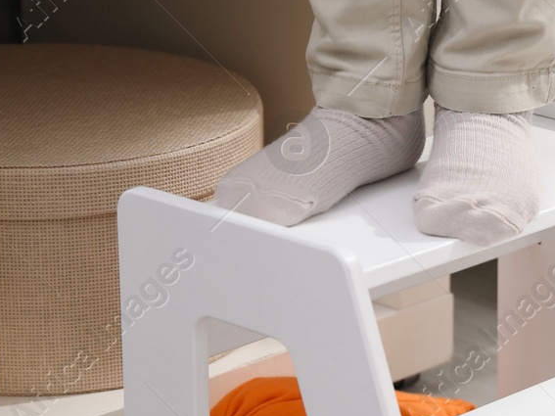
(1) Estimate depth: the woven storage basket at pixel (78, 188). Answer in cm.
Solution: Around 160.8 centimetres.
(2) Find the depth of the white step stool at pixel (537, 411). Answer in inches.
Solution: Maybe 57.8 inches.
